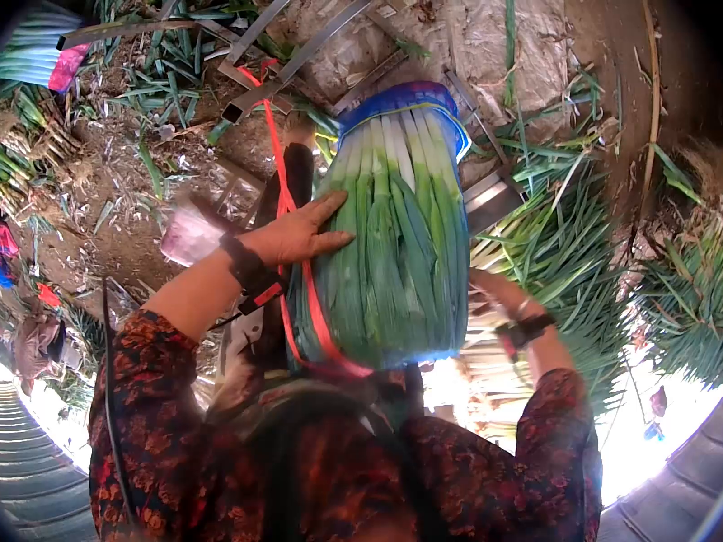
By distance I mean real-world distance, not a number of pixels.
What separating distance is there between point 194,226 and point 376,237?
1.753 ft

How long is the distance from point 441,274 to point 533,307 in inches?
7.27

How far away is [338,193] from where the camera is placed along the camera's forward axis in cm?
40.1

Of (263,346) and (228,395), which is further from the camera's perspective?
(263,346)

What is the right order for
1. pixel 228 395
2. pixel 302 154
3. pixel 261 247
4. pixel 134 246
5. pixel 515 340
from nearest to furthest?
pixel 261 247 → pixel 228 395 → pixel 515 340 → pixel 302 154 → pixel 134 246

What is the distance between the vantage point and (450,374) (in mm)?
1362

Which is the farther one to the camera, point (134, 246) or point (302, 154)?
point (134, 246)

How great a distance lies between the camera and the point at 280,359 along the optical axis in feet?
1.339

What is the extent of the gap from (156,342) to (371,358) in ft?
0.788

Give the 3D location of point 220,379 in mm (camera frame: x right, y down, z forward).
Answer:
(-231, 176, 388)

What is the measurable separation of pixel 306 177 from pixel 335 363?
52.5cm

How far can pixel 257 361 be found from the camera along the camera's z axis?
1.313 feet

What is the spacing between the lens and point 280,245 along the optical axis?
12.55 inches

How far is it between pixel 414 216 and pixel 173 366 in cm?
34.2

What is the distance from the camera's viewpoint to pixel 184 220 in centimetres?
60.6

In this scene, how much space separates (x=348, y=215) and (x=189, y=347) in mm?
269

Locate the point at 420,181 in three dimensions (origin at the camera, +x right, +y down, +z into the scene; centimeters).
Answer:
(9.2, -14.0, 41.1)

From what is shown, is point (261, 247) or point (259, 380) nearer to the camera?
point (261, 247)

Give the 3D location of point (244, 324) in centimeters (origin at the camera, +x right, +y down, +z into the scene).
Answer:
(-18.6, 8.5, 41.2)

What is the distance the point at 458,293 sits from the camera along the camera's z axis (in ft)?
1.190

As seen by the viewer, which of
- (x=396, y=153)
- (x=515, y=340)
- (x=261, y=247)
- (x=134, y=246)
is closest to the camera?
(x=261, y=247)

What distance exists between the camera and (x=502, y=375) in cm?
119.0

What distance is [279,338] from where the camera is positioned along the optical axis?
1.369 feet
